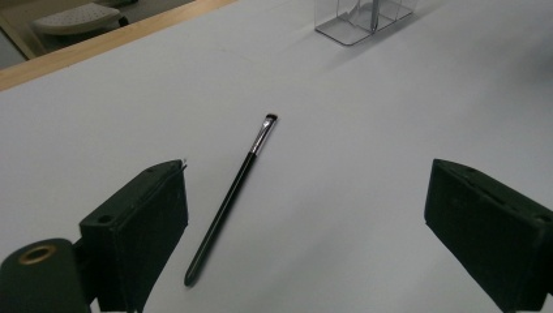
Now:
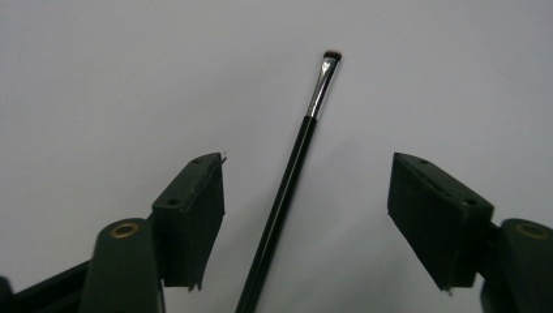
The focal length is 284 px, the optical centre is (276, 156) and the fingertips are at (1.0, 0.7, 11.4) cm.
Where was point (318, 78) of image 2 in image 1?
[260, 130]
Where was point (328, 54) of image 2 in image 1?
[269, 115]
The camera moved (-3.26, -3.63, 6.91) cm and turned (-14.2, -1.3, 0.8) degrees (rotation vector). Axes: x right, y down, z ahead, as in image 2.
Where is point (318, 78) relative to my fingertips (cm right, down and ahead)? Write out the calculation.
Same point in image 1: (260, 130)
Lens distortion: small
Without the rotation = (260, 130) rotated by (14.2, 1.3, -0.8) degrees = (265, 56)
Shift in x = 265 - 318 = -53 px
Pixels from centre = 265 - 276 = -11 px
Depth = (focal length · move right - pixels from centre · move ahead) / shift = (284 · (-3.26) - (-11) · 6.91) / (-53) = (-925.84 - (-76.01)) / (-53) = -849.83 / (-53) = 16.0 cm
Right of the camera = (x - centre x) · depth / focal length = (318 - 276) · 16.0 / 284 = 2.4 cm
Down from the camera = (y - centre y) · depth / focal length = (78 - 156) · 16.0 / 284 = -4.4 cm
From the fingertips = (right, down, depth) - fingertips = (2.4, -4.4, 16.0) - (1.0, 0.7, 11.4) = (1.4, -5.1, 4.6) cm
Between the fingers? no
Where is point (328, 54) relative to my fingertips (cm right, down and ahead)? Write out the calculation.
Same point in image 1: (269, 115)
Lens distortion: small
Without the rotation = (269, 115) rotated by (14.2, 1.3, -0.8) degrees = (274, 39)
Shift in x = 274 - 328 = -54 px
Pixels from centre = 274 - 276 = -2 px
Depth = (focal length · move right - pixels from centre · move ahead) / shift = (284 · (-3.26) - (-2) · 6.91) / (-54) = (-925.84 - (-13.82)) / (-54) = -912.02 / (-54) = 16.9 cm
Right of the camera = (x - centre x) · depth / focal length = (328 - 276) · 16.9 / 284 = 3.1 cm
Down from the camera = (y - centre y) · depth / focal length = (54 - 156) · 16.9 / 284 = -6.1 cm
From the fingertips = (right, down, depth) - fingertips = (3.1, -6.1, 16.9) - (1.0, 0.7, 11.4) = (2.1, -6.8, 5.5) cm
Between the fingers? no
